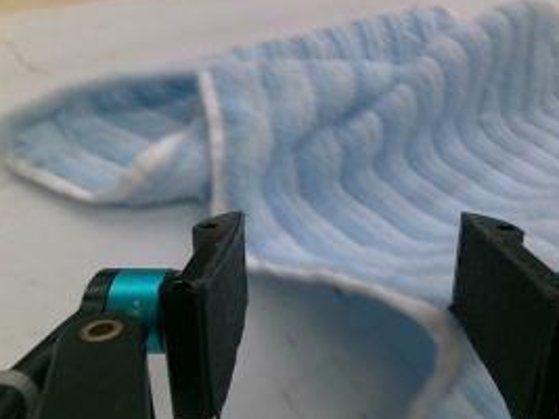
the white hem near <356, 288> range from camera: 6.0 inches.
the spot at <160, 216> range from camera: 7.0 inches.
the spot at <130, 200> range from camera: 7.1 inches.
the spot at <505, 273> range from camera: 3.2 inches.
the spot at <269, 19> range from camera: 12.1 inches.
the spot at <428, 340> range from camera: 5.9 inches.
